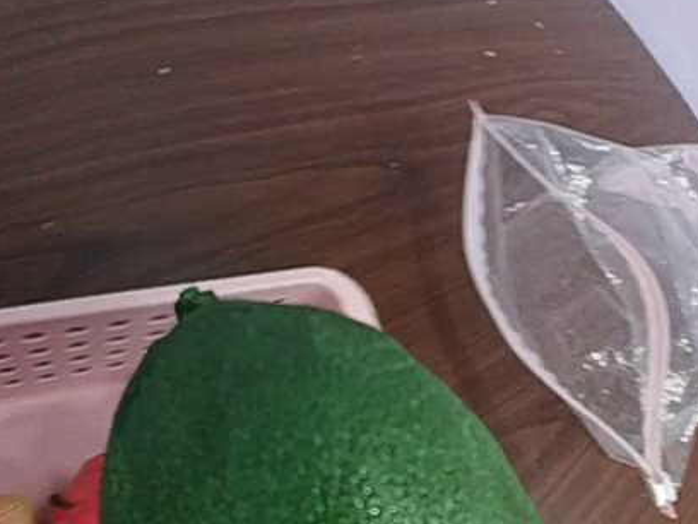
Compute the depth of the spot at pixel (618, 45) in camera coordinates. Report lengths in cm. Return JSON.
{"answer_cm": 59.7}
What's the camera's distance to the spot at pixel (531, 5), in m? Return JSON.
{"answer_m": 0.543}
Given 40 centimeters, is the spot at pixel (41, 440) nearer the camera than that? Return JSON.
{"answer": true}
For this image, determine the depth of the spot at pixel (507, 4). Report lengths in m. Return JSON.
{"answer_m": 0.520}
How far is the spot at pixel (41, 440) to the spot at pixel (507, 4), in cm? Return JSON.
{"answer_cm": 53.6}
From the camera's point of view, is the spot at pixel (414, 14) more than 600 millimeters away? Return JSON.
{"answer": false}
